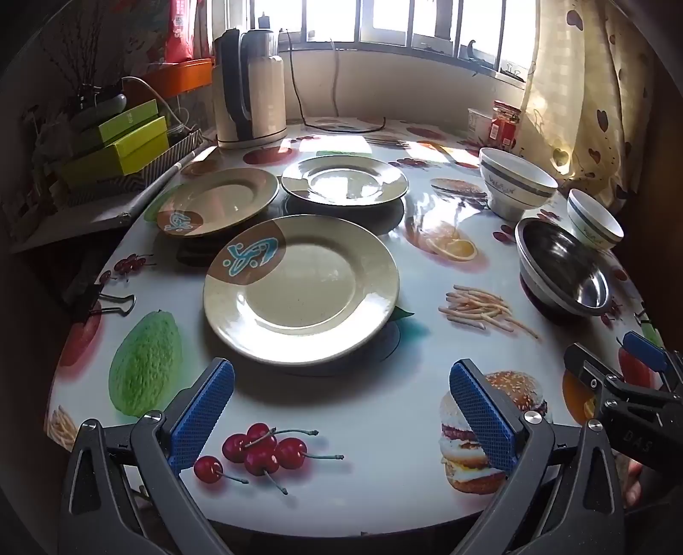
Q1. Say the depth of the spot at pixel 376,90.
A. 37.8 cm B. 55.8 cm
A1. B. 55.8 cm

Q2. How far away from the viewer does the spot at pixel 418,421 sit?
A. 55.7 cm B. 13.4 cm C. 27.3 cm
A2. B. 13.4 cm

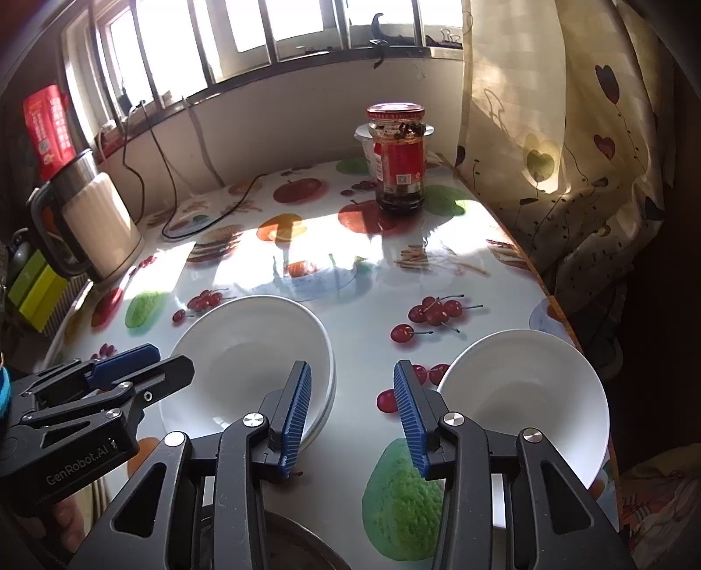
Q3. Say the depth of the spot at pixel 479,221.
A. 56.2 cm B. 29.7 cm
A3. B. 29.7 cm

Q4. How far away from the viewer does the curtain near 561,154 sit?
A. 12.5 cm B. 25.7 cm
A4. B. 25.7 cm

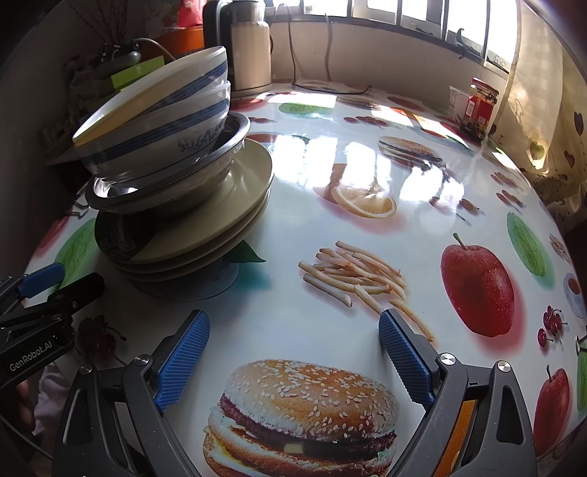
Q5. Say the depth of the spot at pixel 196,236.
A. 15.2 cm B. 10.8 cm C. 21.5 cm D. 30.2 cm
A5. B. 10.8 cm

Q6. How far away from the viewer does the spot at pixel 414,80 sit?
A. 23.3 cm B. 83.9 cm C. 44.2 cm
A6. C. 44.2 cm

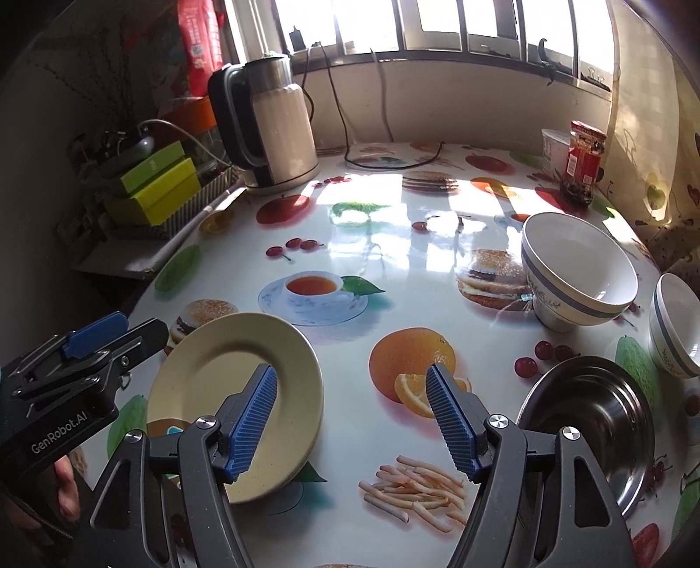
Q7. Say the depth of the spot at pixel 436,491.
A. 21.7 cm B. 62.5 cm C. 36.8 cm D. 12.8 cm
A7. D. 12.8 cm

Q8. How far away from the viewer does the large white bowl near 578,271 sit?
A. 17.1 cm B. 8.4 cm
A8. A. 17.1 cm

